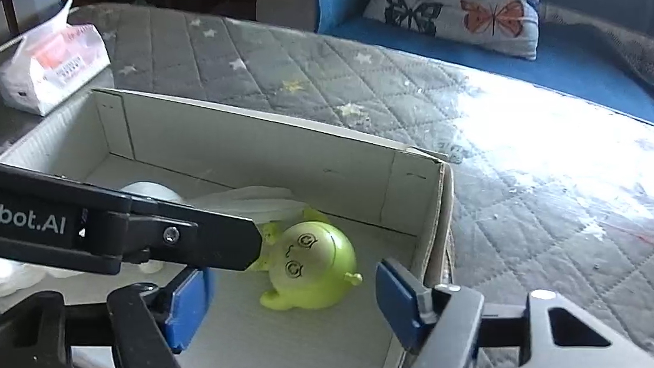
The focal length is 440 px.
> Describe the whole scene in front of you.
An open, shallow cardboard box sits on a grey quilted surface with a star pattern, holding a yellow-green toy with a face and some white items. My black gripper with blue pads reaches in from the near side, and a pink and white package lies at the left. Behind is a blue seat with a butterfly-patterned cushion, and bright light glares on the right of the quilted surface.
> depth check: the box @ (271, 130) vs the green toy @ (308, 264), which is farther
The box.
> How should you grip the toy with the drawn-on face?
Gently, around its rounded body.
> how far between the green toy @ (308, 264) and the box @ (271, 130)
That's roughly 101 mm.
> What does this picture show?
It shows a robot gripper over an open cardboard box containing a yellow-green toy and some white items, on a grey star-patterned quilted surface.
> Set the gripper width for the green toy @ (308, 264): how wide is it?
Probably around 51 mm.
